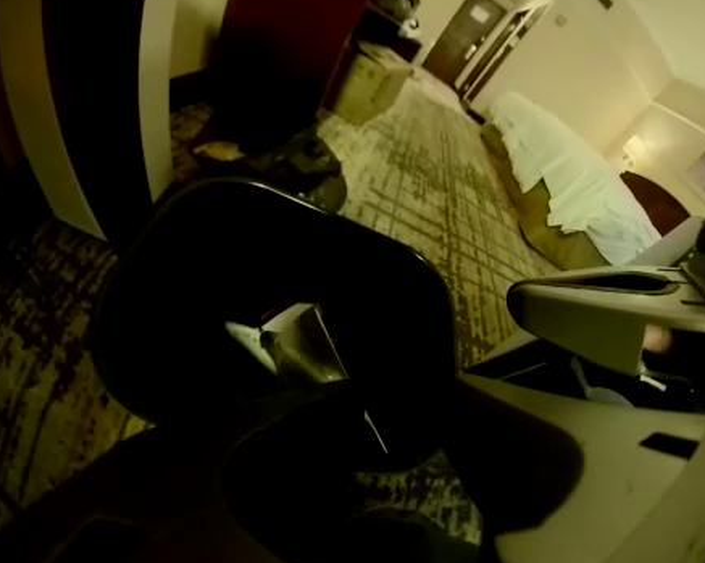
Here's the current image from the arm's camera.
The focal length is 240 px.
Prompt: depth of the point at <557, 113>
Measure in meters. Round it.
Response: 2.1 m, roughly.

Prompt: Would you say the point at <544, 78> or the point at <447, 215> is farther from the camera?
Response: The point at <544, 78> is the more distant one.

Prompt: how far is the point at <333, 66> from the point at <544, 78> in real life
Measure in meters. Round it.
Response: Estimated: 3.4 m.

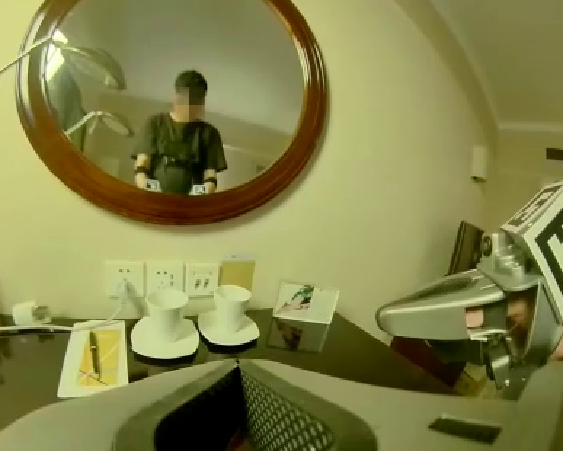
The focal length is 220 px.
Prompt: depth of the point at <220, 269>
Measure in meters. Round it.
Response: 0.5 m, roughly.

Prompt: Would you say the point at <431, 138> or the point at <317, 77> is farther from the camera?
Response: The point at <431, 138> is the more distant one.

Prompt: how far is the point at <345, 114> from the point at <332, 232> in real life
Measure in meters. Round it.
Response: Estimated: 0.4 m.

